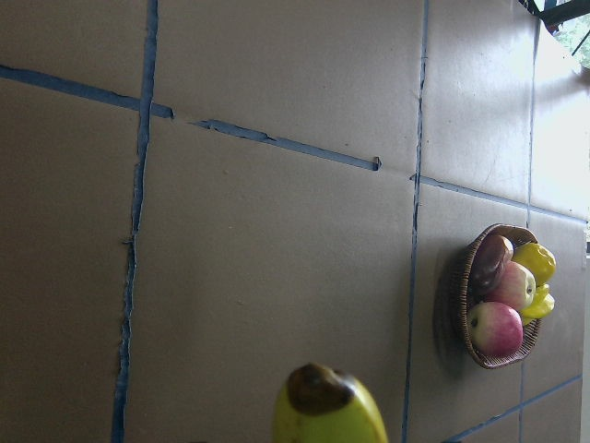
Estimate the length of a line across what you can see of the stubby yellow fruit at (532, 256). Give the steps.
Physical size ≈ 7.1 cm
Opposite edges: (521, 245), (551, 276)
Size in pixels = √((551 - 521)² + (276 - 245)²) = 43 px
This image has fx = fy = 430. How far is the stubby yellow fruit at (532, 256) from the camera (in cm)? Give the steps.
Distance = focal length · physical size / size in pixels = 430 · 7.1 / 43 = 71.0 cm
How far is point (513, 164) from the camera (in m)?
0.818
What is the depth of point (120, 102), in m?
0.338
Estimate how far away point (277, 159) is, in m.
0.441
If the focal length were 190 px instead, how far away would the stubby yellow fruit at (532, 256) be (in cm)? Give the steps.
Distance = focal length · physical size / size in pixels = 190 · 7.1 / 43 = 31.4 cm
